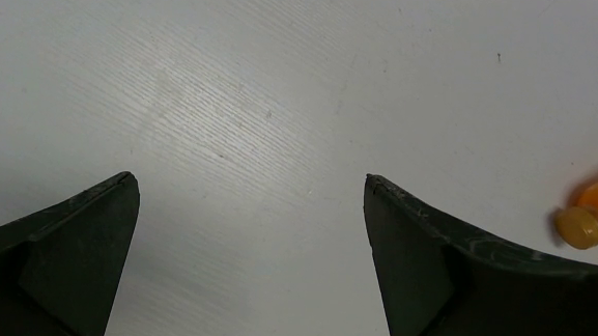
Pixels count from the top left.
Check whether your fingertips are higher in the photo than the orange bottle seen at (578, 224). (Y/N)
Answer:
Y.
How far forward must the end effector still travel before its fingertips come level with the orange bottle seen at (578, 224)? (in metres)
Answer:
The orange bottle seen at (578, 224) is 0.108 metres ahead.
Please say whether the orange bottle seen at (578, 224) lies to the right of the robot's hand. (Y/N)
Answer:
Y
